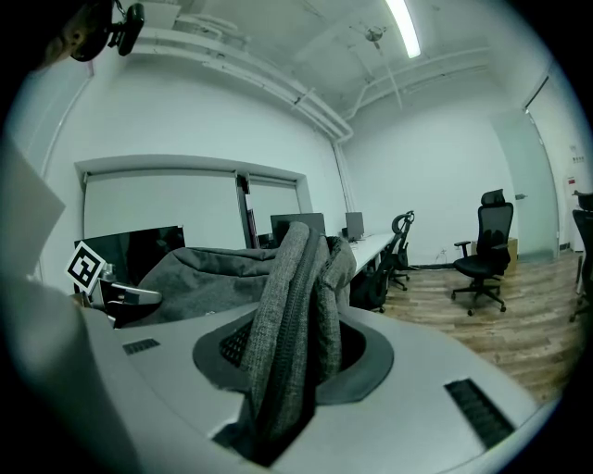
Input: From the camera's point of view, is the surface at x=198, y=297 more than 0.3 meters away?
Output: nope
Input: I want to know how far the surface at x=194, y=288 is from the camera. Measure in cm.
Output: Along the camera's viewing axis, the surface at x=194, y=288 is 20.9 centimeters out.
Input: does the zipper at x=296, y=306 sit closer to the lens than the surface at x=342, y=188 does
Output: yep
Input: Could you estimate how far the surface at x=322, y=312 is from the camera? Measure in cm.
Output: Along the camera's viewing axis, the surface at x=322, y=312 is 7.3 centimeters out.
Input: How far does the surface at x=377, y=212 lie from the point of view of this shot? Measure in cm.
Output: The range from the camera to the surface at x=377, y=212 is 239.9 centimeters.
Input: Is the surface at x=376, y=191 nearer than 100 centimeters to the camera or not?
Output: nope
